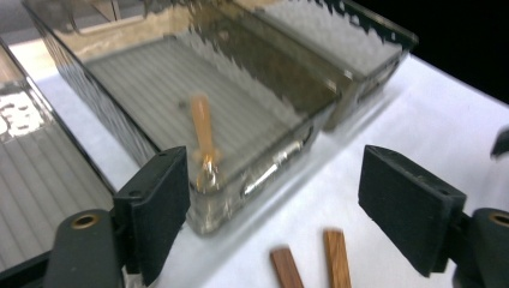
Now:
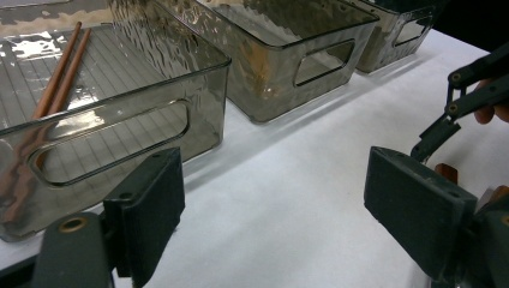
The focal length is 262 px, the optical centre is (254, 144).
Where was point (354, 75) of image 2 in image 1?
[319, 136]
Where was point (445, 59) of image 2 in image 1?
[413, 95]
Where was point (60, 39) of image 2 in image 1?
out of view
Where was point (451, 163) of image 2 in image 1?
hidden
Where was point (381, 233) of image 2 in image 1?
out of view
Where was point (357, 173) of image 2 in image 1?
out of view
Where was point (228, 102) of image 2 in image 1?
hidden
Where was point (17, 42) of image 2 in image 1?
out of view
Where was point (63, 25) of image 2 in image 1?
out of view
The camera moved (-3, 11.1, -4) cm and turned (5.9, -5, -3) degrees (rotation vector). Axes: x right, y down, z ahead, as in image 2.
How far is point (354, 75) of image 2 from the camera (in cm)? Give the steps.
Match in image 1: (319, 136)
Lens distortion: small
Without the rotation = (319, 136) rotated by (-5.9, 5, 3) degrees = (344, 167)
Shift in y = 167 - 75 = 92 px
Pixels from centre = 167 - 144 = 23 px
Depth = (focal length × move down - pixels from centre × move ahead) / shift = (262 × 11.1 - 23 × (-4)) / 92 = (2908.2 - (-92)) / 92 = 3000.2 / 92 = 32.6 cm
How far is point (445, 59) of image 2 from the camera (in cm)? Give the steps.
Match in image 1: (413, 95)
Lens distortion: small
Without the rotation = (413, 95) rotated by (-5.9, 5, 3) degrees = (446, 130)
Shift in y = 130 - 59 = 71 px
Pixels from centre = 130 - 144 = -14 px
Depth = (focal length × move down - pixels from centre × move ahead) / shift = (262 × 11.1 - (-14) × (-4)) / 71 = (2908.2 - 56) / 71 = 2852.2 / 71 = 40.2 cm
